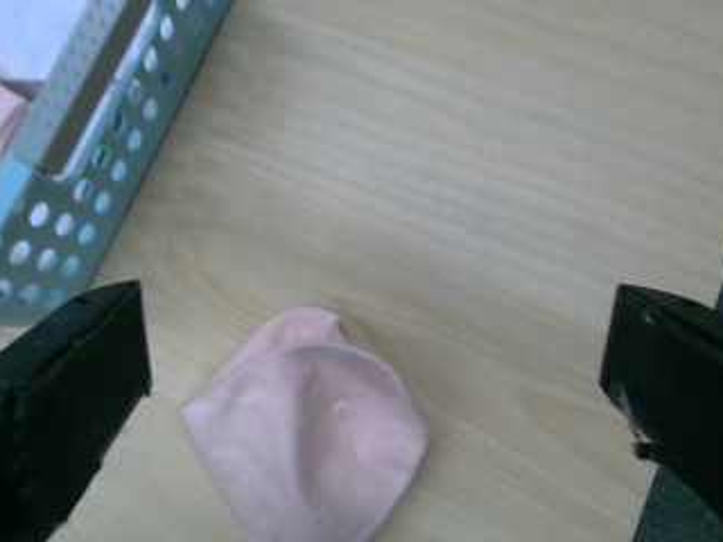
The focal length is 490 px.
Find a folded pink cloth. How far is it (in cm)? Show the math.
Position in the image: (315, 446)
Edges: (235, 514), (383, 362)
Apparent span = √((383 − 235)² + (514 − 362)²) = 212 px
True span ≈ 8.6 cm
Distance = focal length × true span / apparent span = 490 × 8.6 / 212 = 19.9 cm
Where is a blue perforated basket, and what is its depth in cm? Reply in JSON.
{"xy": [44, 213], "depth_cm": 17.5}
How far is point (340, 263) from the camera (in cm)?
21.6
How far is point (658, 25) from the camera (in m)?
0.22
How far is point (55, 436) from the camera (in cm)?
6.5
